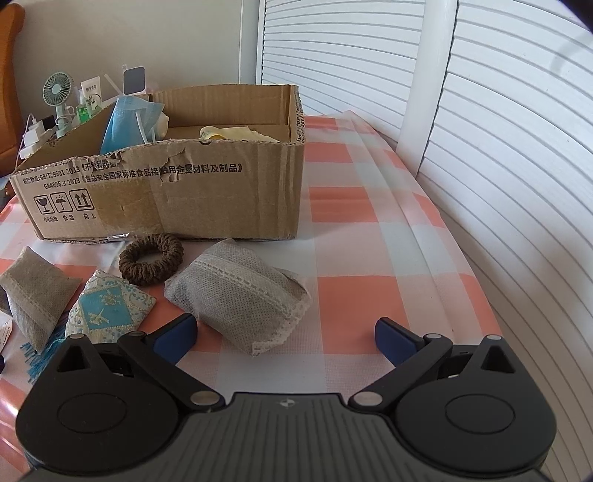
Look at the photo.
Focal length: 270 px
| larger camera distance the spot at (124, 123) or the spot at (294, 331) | the spot at (124, 123) |
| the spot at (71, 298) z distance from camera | 150 mm |
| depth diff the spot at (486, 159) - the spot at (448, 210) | -76 mm |
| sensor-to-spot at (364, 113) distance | 456 mm |
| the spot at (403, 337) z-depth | 105 mm |
